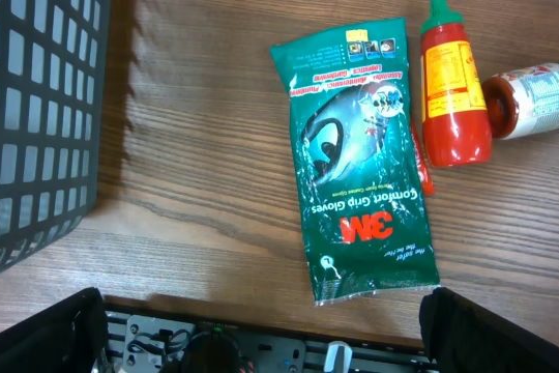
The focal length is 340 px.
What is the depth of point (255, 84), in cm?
37.7
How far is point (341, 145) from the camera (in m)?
0.356
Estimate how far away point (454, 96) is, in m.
0.321
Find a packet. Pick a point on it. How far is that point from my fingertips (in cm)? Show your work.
Where the fingertips would meet: at (266, 306), depth: about 9.5 cm
Packet: at (343, 66), depth: about 33.9 cm
Ahead = object depth - fingertip depth = 33.9 - 9.5 = 24.4 cm
Right of the fingertips: about 7.6 cm
Down from the fingertips: about -15.5 cm
Total distance = sqrt(ahead^2 + right^2 + down^2) = sqrt(24.4^2 + 7.6^2 + (-15.5)^2) = 29.9 cm
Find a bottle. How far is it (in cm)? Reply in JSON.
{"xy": [455, 118], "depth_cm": 32.1}
